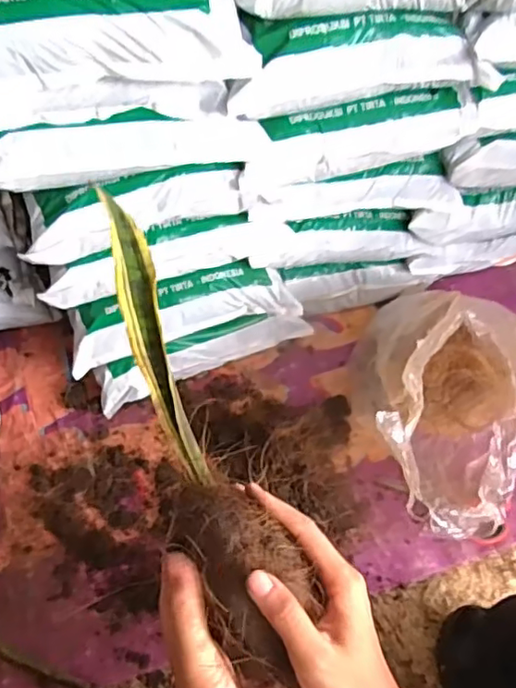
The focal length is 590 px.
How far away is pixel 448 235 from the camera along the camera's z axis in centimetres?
98.0

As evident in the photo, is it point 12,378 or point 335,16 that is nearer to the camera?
point 335,16

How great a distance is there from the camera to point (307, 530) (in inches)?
13.05

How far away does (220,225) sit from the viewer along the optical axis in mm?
825

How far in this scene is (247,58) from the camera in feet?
2.207

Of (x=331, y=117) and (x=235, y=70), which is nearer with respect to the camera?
(x=235, y=70)

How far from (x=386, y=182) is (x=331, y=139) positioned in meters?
0.131

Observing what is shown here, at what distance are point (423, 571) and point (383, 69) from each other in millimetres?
621

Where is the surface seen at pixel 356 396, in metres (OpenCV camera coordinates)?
(0.142, 0.078, 0.865)

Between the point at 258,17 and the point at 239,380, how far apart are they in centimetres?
48.3

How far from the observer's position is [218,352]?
0.940 m

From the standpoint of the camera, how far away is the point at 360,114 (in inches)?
31.61

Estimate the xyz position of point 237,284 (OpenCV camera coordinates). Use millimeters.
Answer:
(-31, -84, 881)

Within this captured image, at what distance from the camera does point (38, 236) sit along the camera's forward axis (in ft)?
2.516

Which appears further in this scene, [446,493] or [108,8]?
[446,493]

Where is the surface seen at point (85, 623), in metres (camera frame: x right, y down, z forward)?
(-0.221, 0.358, 0.717)

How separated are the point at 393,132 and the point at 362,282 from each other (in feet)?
0.851

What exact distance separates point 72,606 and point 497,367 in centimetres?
62.3

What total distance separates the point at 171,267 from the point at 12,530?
421 mm

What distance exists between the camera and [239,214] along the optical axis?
2.695ft

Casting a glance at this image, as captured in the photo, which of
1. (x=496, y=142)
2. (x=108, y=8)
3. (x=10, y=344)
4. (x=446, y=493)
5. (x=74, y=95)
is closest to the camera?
(x=108, y=8)

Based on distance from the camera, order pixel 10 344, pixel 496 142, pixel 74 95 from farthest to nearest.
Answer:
pixel 10 344 → pixel 496 142 → pixel 74 95

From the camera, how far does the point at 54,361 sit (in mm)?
957
